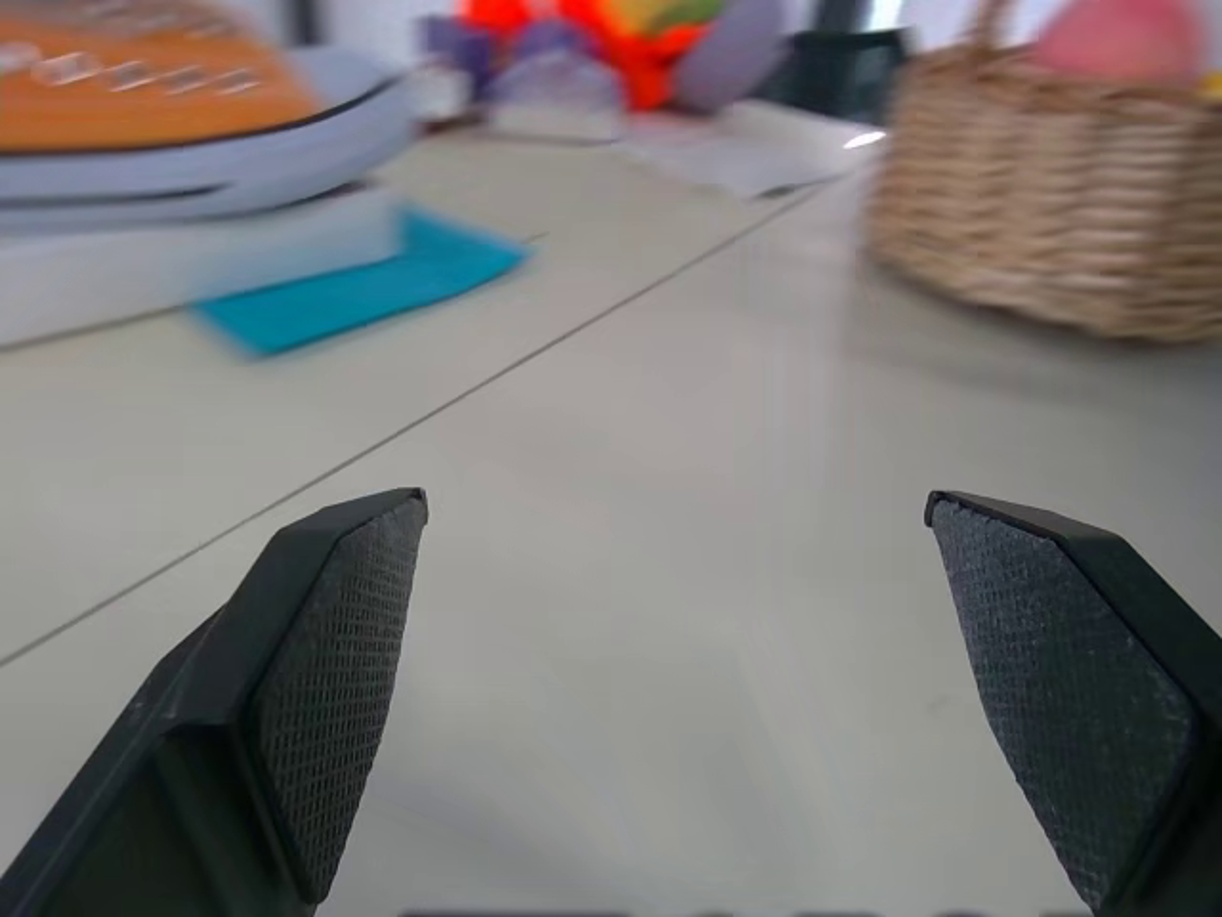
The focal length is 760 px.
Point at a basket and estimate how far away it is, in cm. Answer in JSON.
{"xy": [1012, 213], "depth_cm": 32.8}
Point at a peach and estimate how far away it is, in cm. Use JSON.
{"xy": [1127, 35], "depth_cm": 29.9}
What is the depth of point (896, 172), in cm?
37.2
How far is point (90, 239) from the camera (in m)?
0.27
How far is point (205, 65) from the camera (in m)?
0.29
